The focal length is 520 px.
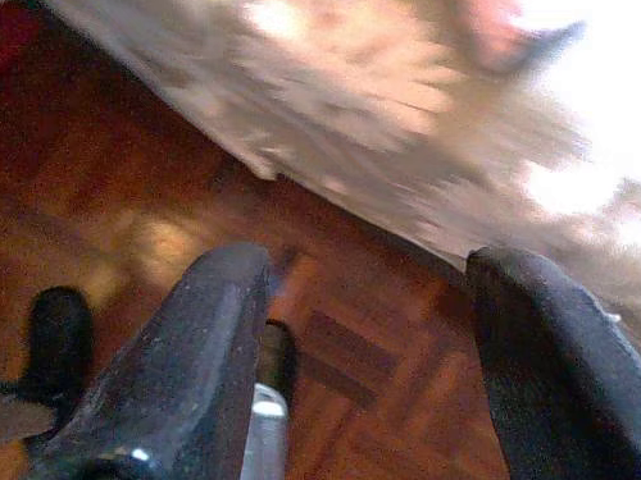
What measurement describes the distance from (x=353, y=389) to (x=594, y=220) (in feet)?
1.54

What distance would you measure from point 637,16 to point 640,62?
0.066 ft

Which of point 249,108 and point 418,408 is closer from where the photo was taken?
point 249,108

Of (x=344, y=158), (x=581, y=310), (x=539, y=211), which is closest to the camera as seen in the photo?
(x=581, y=310)

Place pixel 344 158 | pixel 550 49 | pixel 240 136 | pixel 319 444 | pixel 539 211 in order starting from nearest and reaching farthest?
1. pixel 550 49
2. pixel 539 211
3. pixel 344 158
4. pixel 240 136
5. pixel 319 444

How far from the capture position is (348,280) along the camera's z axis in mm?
663

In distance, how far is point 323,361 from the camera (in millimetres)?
665

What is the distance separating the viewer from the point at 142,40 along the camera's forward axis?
330mm

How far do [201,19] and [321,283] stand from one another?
0.44 meters

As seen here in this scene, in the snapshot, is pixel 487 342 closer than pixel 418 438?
Yes

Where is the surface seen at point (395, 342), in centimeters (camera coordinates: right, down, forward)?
(9.7, 13.3, 66.6)

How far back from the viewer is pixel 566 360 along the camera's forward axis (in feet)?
0.21

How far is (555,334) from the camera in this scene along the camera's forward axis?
66mm

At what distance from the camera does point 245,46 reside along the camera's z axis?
10.28 inches

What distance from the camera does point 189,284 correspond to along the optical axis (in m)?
0.07

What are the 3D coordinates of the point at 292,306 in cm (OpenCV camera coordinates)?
(-3.6, 8.5, 66.3)

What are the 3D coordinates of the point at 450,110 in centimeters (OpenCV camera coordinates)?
(6.2, -6.2, 24.1)

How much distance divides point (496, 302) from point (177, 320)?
0.05m

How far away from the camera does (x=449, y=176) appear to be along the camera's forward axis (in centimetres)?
26.8

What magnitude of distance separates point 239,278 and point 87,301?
646 millimetres

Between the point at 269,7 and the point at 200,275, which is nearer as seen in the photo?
the point at 200,275

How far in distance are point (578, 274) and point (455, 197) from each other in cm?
8.2

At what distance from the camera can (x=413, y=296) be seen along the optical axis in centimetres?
66.5
